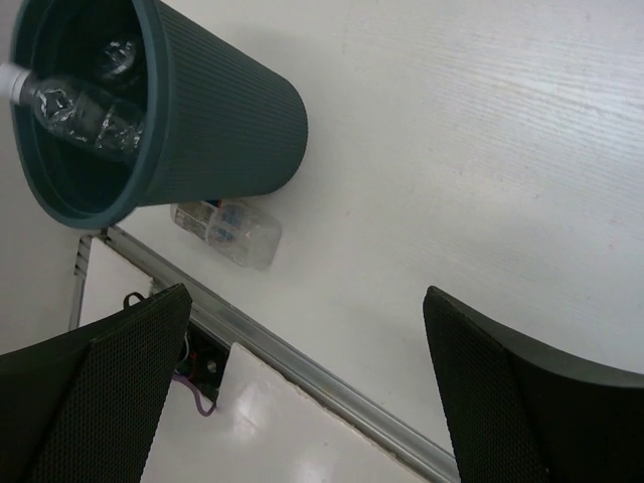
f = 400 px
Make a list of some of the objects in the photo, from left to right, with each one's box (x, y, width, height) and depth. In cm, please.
- clear plastic bottle: [0, 63, 145, 104], 37.6 cm
- dark green trash bin: [11, 0, 297, 228], 35.4 cm
- clear plastic bottle: [94, 34, 53, 66], 39.2 cm
- clear plastic bottle: [171, 200, 111, 70], 51.9 cm

